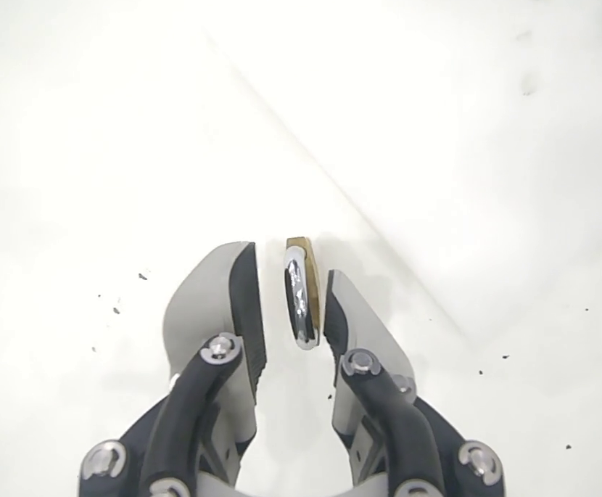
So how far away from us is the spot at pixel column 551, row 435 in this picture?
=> Roughly 16.2 centimetres
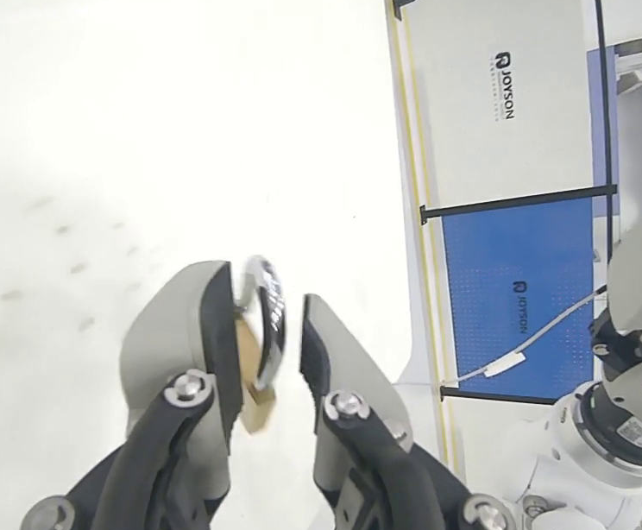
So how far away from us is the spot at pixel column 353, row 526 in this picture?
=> Roughly 8.0 centimetres
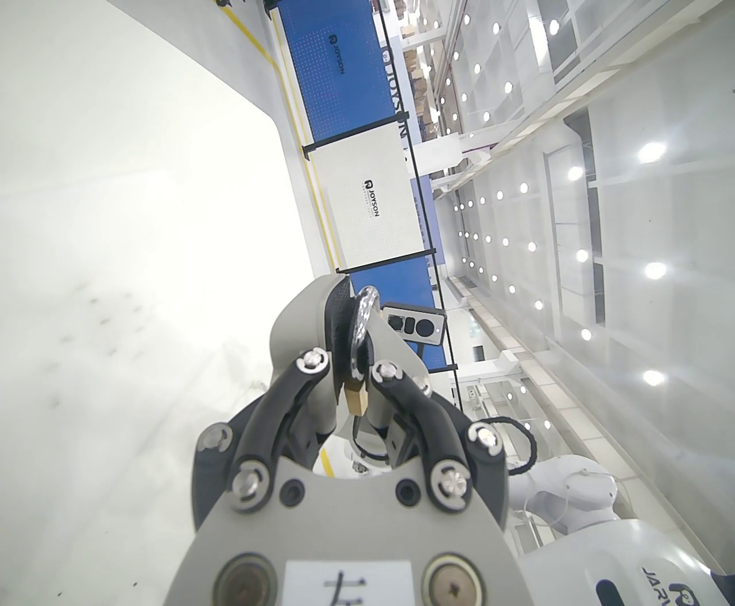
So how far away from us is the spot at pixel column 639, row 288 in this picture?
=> Roughly 361.6 centimetres
